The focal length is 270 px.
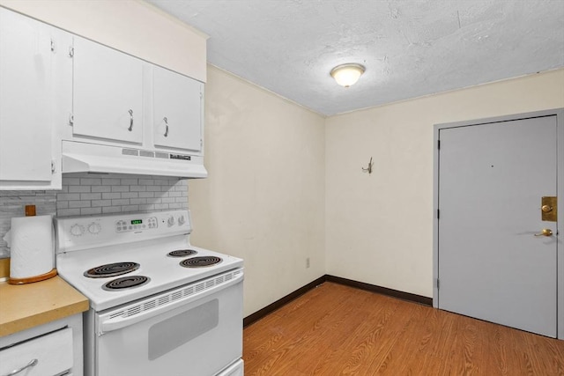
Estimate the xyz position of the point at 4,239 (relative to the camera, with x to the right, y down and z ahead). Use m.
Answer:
(-1.34, 0.25, 1.30)

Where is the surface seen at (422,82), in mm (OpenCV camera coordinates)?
(1379, -1038, 2625)

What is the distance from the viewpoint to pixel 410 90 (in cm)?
283

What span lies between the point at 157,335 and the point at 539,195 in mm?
3238

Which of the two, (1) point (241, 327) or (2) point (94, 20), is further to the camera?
(1) point (241, 327)

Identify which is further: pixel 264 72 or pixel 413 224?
pixel 413 224

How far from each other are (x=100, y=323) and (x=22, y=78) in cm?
108

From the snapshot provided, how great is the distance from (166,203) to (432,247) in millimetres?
2793

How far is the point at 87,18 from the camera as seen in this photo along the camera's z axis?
133 cm

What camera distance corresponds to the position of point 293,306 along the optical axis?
300 cm

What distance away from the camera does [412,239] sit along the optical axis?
313 centimetres

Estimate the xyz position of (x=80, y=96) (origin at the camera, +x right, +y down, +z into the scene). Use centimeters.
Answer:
(-98, -45, 130)

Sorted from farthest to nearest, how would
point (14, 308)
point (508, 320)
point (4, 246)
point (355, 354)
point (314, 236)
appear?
point (314, 236)
point (508, 320)
point (355, 354)
point (4, 246)
point (14, 308)

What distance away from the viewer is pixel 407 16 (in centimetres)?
163

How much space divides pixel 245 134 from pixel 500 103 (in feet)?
8.25

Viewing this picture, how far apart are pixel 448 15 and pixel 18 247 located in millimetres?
2624

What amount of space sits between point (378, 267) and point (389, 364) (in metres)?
1.44

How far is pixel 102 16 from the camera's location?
1376mm

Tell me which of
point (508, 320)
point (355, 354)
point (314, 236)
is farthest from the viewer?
point (314, 236)

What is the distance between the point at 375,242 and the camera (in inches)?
134

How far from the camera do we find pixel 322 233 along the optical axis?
3.80m

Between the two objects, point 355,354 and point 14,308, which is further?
point 355,354

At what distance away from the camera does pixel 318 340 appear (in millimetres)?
2357
